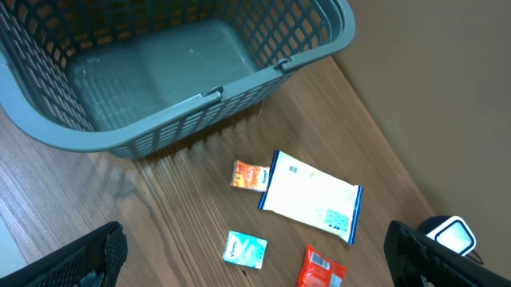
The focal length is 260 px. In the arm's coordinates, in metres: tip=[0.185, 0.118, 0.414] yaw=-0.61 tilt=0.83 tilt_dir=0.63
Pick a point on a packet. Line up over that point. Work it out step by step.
Packet: pixel (251, 174)
Going straight down, the gripper lands at: (178, 229)
Gap right in the picture ≈ 0.131 m
Gap up in the picture ≈ 0.107 m
Picture right, in the arm's axes = (cos(yaw), sin(yaw)) = (cos(-0.61), sin(-0.61)) = (0.820, -0.573)
Picture up, in the arm's axes = (-sin(yaw), cos(yaw)) = (0.573, 0.820)
Move = gap right · picture right + gap up · picture up = 0.131 · (0.820, -0.573) + 0.107 · (0.573, 0.820) = (0.169, 0.013) m
Goal = tip + move = (0.185, 0.118) + (0.169, 0.013) = (0.354, 0.131) m
Distance to move = √(0.169² + 0.013²) = 0.169 m
Lined up to begin with (within 0.02 m)? 0.169 ≥ 0.02, so no
